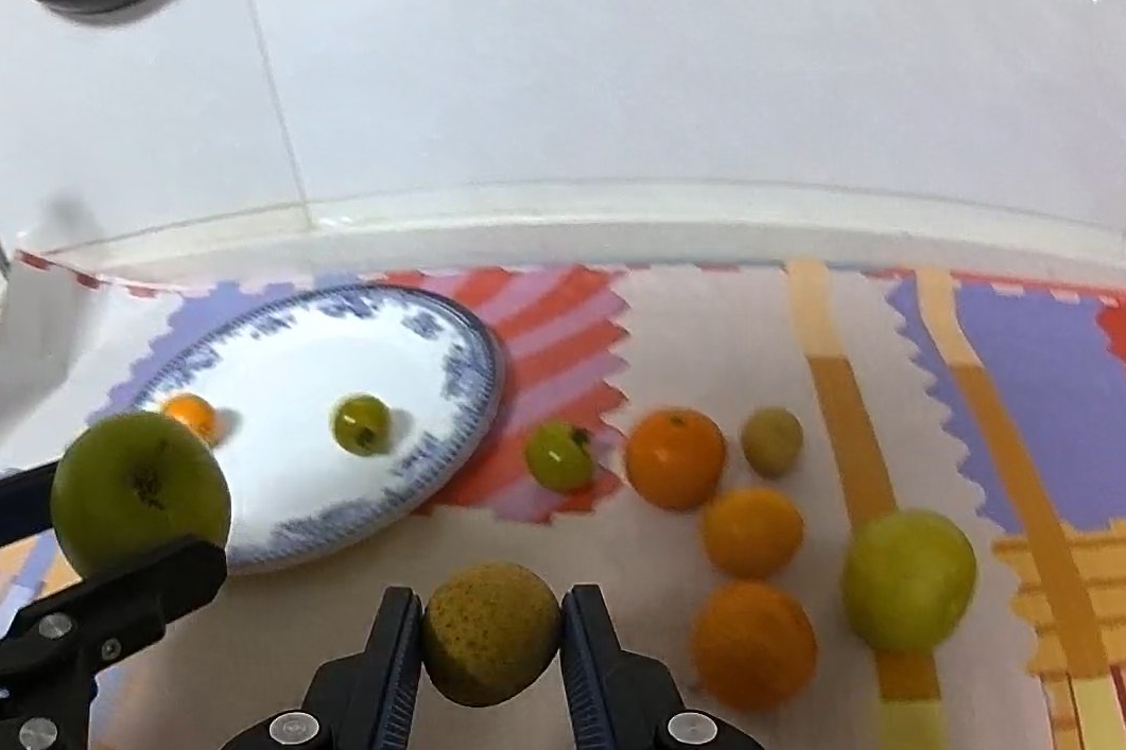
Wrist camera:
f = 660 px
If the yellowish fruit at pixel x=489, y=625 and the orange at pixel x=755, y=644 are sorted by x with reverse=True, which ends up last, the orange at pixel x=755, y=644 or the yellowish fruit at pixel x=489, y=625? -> the yellowish fruit
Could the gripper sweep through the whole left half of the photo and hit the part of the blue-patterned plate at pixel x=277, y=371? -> yes
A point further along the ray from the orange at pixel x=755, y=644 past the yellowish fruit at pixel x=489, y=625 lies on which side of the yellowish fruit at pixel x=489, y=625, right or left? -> left
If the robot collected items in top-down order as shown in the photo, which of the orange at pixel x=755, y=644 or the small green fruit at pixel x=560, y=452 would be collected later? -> the orange
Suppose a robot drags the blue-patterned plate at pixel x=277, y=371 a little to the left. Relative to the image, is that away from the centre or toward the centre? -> away from the centre
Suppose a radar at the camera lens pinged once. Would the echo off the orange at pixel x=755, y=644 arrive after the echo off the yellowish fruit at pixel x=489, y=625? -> yes
